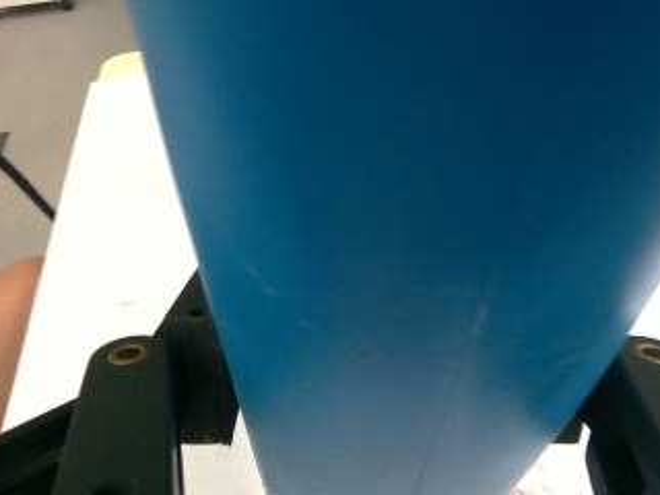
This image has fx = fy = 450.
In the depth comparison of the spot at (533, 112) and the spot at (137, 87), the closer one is the spot at (533, 112).
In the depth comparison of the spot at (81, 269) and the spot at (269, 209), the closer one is the spot at (269, 209).
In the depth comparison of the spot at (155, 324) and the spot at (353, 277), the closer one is the spot at (353, 277).
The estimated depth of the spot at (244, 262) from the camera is 4.8 centimetres.
